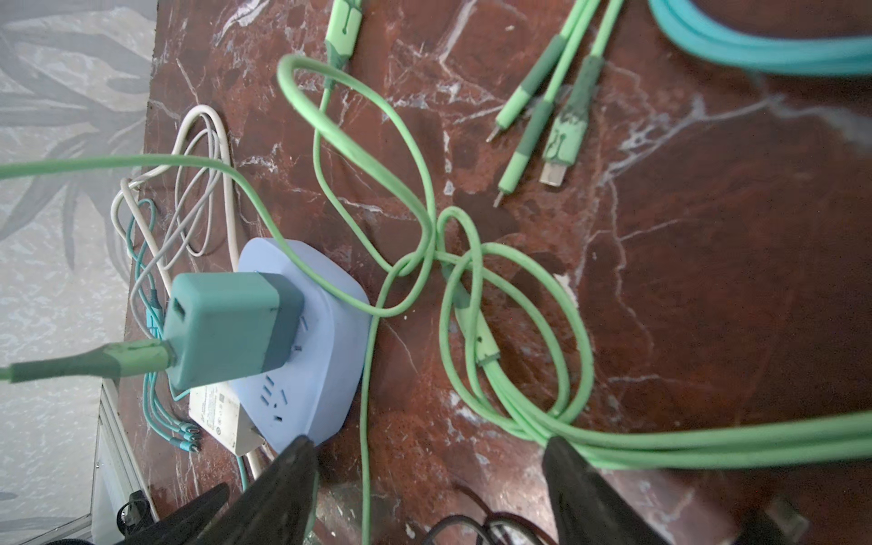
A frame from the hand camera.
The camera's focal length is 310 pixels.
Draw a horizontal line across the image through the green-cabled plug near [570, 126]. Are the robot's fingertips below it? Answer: Yes.
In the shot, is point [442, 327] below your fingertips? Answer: No.
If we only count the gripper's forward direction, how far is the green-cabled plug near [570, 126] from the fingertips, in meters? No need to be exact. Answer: The gripper's remaining advance to be level with the green-cabled plug near [570, 126] is 0.05 meters.
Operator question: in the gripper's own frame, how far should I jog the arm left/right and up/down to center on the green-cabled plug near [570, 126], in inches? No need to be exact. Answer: The sideways and vertical offset from the gripper's axis to the green-cabled plug near [570, 126] is 2 inches to the right and 3 inches up.
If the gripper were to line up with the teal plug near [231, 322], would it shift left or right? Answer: Measured against the claw, the teal plug near [231, 322] lies left.
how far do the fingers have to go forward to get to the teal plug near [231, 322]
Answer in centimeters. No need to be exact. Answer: The along-axis distance from the fingertips to the teal plug near [231, 322] works out to 4 centimeters.
